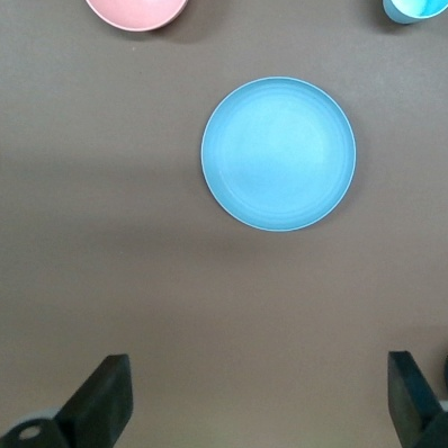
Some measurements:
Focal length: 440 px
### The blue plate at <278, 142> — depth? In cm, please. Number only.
58.2

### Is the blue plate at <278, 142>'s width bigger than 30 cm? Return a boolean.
False

